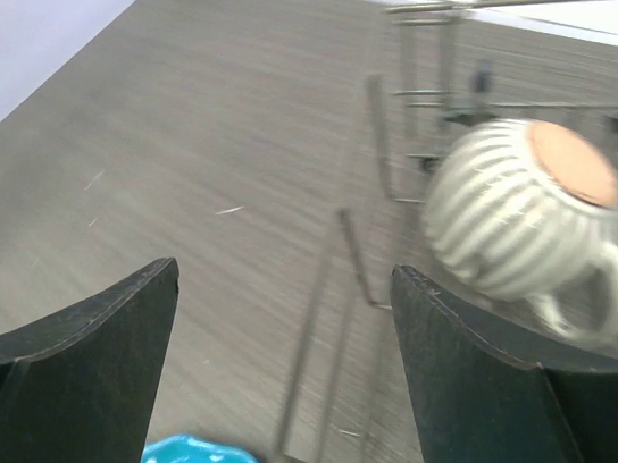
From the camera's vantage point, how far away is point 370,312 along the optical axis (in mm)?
350

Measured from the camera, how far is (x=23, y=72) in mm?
671

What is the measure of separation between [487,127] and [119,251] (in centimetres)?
35.4

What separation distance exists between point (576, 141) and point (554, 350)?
18.6 cm

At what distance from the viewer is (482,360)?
0.082 m

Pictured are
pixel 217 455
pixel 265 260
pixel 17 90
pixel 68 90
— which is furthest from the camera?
pixel 17 90

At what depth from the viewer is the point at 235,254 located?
406 mm

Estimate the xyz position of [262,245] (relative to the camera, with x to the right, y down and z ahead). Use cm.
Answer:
(-4.2, 1.3, 40.4)

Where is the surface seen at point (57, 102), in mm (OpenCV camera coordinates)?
(-354, -181, 603)

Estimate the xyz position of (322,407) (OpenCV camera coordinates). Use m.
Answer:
(0.009, 0.127, 0.322)

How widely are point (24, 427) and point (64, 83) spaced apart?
26.99 inches

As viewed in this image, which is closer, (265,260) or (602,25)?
(265,260)

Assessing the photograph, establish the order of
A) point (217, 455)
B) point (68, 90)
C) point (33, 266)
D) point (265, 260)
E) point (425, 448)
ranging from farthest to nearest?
point (68, 90), point (33, 266), point (265, 260), point (217, 455), point (425, 448)

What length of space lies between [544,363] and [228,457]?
28.2 cm

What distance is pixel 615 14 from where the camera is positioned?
0.448 m

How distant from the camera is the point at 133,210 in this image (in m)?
0.464

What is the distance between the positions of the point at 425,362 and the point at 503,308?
241 millimetres

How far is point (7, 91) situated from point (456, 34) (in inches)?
25.78

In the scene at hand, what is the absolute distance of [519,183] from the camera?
23.1 cm

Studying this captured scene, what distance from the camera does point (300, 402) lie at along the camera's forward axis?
0.328m

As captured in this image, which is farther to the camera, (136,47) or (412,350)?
(136,47)

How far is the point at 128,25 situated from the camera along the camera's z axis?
26.13 inches

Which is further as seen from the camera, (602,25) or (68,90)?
(68,90)
